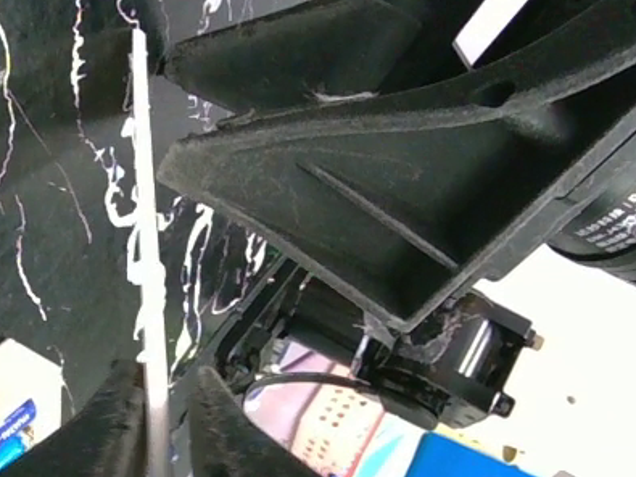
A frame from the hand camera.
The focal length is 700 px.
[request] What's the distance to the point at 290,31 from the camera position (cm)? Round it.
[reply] 22
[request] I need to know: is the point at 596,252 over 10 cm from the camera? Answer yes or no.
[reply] yes
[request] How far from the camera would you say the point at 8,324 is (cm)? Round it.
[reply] 20
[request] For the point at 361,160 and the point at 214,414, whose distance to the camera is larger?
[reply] point at 361,160
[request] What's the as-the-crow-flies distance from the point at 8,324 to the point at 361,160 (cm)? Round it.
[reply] 11
